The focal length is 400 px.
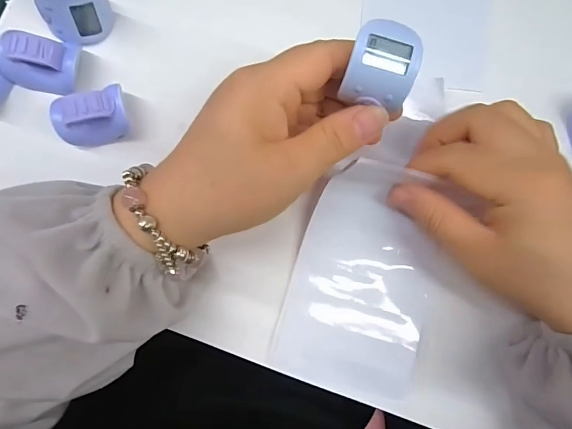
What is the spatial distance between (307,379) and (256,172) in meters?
0.145

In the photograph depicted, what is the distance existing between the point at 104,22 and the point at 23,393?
8.02 inches

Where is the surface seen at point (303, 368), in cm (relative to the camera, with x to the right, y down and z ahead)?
(1.1, 9.6, 25.2)

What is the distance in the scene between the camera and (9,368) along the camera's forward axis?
182mm

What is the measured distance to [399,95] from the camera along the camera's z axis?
0.183 metres

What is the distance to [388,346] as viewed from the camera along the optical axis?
252 mm

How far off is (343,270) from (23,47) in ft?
0.731

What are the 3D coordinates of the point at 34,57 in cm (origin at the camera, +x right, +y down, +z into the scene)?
(-13.5, -8.5, 22.2)

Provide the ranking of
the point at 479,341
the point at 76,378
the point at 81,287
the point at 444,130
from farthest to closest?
the point at 479,341 > the point at 444,130 > the point at 76,378 > the point at 81,287

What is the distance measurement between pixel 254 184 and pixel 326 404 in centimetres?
22.9

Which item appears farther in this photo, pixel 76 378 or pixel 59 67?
pixel 59 67

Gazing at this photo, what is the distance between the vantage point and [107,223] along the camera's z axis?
18.2cm

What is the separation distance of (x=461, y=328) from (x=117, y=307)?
0.641 ft

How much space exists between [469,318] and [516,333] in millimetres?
26

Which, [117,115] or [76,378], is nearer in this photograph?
[76,378]

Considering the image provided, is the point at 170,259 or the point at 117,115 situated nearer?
the point at 170,259

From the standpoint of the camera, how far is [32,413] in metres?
0.203

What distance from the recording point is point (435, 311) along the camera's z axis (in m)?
0.248

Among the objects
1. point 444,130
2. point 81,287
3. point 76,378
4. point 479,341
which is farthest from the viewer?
point 479,341

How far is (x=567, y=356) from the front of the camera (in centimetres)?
19.5

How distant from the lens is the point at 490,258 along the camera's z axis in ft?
0.657

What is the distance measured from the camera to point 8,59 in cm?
22.7

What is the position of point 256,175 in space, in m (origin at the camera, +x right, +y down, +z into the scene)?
(-0.012, -0.017, 0.173)
